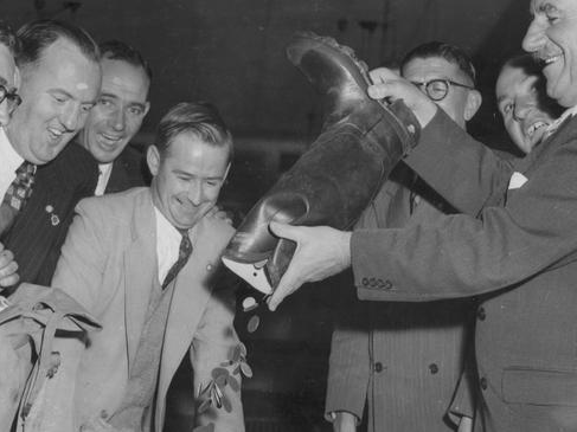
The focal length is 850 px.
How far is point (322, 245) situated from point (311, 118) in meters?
6.30

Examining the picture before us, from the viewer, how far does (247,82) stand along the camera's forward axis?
7340mm

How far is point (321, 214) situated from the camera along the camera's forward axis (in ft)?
6.06

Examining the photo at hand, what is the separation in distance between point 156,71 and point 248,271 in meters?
5.81

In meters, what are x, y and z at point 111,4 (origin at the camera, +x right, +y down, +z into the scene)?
(-1.35, -1.62, 6.48)

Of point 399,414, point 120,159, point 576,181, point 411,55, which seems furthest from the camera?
point 120,159

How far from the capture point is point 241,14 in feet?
22.2

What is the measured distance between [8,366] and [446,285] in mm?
1103

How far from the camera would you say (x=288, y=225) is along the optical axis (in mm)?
1773

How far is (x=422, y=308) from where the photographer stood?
2.57 meters

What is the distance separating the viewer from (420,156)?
7.24 feet

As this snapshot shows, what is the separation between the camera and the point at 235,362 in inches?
96.0

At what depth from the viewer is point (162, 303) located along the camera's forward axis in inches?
103

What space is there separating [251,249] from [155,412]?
1.00 m

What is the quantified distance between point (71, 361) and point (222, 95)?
219 inches

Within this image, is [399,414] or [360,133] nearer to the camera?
[360,133]

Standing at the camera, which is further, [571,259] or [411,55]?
[411,55]

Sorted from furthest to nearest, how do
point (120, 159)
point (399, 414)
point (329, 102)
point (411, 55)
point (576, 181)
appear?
point (120, 159), point (411, 55), point (399, 414), point (329, 102), point (576, 181)

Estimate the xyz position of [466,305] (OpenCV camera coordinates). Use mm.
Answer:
(537, 272, 2596)

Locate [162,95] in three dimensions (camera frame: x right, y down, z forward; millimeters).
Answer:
(-1143, -1100, 7720)

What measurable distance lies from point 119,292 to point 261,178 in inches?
212

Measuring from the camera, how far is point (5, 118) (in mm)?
2296

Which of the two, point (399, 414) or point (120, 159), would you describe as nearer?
point (399, 414)
